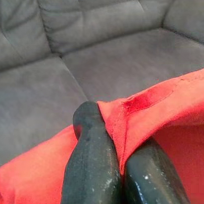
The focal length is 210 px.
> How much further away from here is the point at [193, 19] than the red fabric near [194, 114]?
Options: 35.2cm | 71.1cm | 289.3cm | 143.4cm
71.1cm
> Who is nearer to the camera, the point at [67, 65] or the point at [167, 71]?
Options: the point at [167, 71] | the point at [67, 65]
the point at [167, 71]
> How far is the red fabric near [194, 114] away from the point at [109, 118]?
2.7cm
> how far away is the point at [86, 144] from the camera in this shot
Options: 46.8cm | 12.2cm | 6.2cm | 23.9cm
6.2cm
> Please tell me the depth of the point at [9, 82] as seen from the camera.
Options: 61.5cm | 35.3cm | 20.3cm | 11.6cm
61.5cm
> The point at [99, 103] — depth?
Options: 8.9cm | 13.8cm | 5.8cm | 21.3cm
8.9cm
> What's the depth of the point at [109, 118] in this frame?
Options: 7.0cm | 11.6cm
7.0cm
